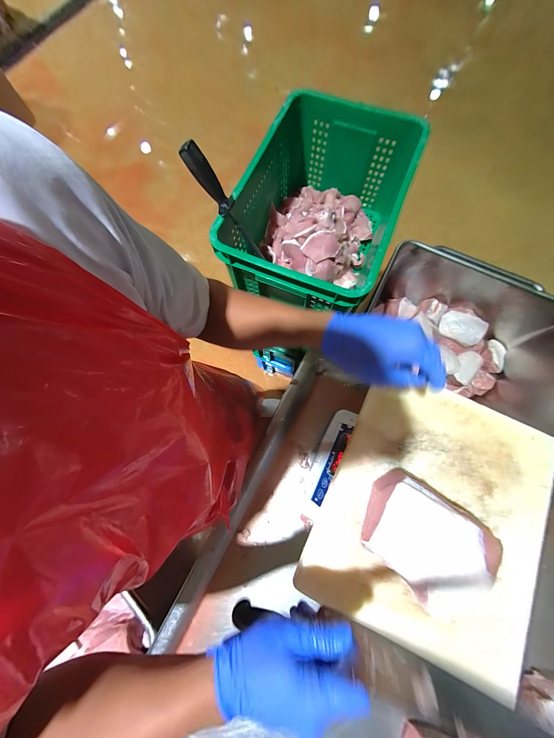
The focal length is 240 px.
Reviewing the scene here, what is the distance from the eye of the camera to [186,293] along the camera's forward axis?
0.937 ft

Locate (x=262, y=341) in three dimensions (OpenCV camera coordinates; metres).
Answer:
(-0.020, -0.039, 0.338)

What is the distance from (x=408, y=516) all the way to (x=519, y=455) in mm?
233

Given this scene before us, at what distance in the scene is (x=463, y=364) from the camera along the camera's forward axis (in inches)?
39.95

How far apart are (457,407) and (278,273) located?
0.411 meters

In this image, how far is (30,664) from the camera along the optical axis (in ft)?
0.471

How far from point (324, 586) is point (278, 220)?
0.858 meters

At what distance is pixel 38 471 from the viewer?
5.12 inches

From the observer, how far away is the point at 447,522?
0.317 m

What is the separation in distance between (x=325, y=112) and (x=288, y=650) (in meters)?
1.060

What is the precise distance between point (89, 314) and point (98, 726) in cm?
35.8

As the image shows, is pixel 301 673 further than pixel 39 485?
Yes

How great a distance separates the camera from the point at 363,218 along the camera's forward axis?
0.808 meters

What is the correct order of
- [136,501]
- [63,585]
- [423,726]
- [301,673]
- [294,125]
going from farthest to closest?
[294,125], [423,726], [301,673], [136,501], [63,585]

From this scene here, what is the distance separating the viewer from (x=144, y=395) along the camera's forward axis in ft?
0.548

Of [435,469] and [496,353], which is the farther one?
[496,353]

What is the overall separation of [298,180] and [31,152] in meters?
0.825

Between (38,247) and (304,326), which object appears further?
(304,326)

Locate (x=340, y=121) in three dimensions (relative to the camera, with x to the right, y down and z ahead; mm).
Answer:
(174, -679, 658)

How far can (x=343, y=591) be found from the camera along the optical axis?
1.106 ft

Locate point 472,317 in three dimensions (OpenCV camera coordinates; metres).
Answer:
(0.806, -0.212, 0.989)

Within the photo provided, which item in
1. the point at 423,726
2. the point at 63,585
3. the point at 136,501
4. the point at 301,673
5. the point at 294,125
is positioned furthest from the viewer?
the point at 294,125

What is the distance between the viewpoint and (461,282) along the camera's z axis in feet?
3.106
